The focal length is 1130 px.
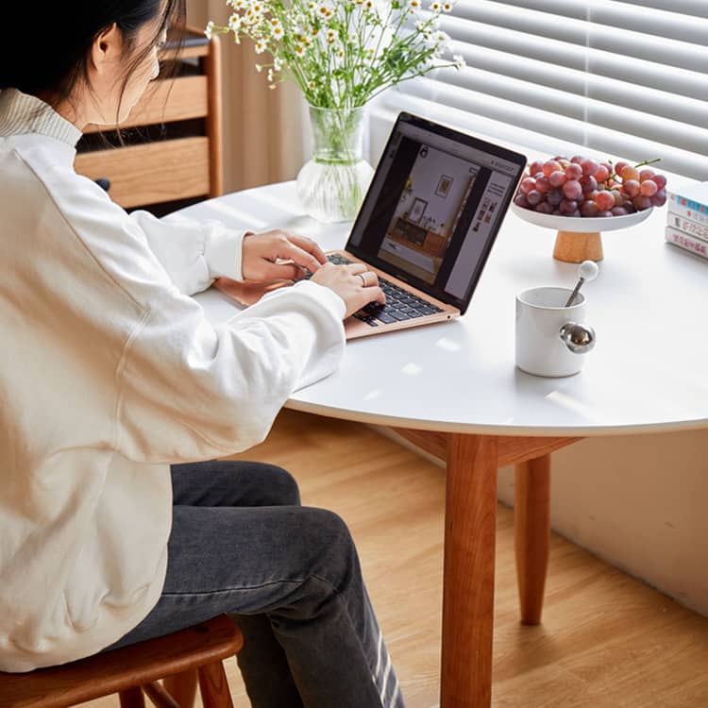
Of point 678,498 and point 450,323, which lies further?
point 678,498

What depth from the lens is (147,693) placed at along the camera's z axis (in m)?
1.46

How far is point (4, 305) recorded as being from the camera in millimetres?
1018

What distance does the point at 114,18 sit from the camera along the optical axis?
1060 mm

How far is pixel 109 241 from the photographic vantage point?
1021 mm

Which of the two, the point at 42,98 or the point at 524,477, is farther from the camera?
the point at 524,477

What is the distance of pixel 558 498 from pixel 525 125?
0.76 metres

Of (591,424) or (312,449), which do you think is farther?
(312,449)

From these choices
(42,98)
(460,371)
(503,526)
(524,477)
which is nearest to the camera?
(42,98)

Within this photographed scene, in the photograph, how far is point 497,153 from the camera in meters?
1.43

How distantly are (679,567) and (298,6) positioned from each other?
120 centimetres

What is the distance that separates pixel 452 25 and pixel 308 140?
1.52ft

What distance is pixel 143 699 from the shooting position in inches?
57.6

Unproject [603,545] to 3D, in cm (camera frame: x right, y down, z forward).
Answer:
(49, 38, 222)

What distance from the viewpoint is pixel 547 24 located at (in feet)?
7.22

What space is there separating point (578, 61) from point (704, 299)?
83cm

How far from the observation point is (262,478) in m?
1.51

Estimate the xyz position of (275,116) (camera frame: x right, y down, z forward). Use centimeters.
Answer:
(-19, -58, 275)

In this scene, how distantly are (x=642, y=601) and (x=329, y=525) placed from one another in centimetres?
99

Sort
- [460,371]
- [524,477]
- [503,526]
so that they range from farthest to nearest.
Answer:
1. [503,526]
2. [524,477]
3. [460,371]

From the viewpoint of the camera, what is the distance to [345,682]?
1312 mm

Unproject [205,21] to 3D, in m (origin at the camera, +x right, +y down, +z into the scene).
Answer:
(-0.39, -0.86, 2.94)

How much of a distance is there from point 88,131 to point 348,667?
1497 mm
